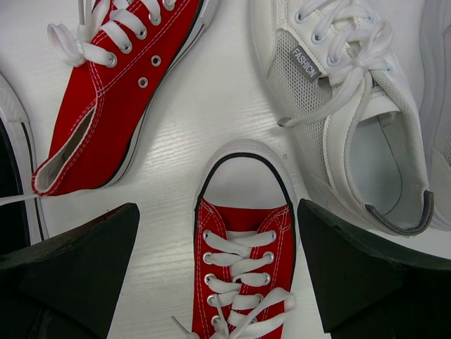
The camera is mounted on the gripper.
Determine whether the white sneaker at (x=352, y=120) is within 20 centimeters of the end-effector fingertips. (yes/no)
yes
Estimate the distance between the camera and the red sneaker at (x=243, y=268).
20.5 centimeters
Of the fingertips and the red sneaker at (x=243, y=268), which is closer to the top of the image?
the fingertips
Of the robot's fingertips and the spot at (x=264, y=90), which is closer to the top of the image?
the spot at (x=264, y=90)
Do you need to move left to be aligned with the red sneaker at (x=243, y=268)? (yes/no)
no
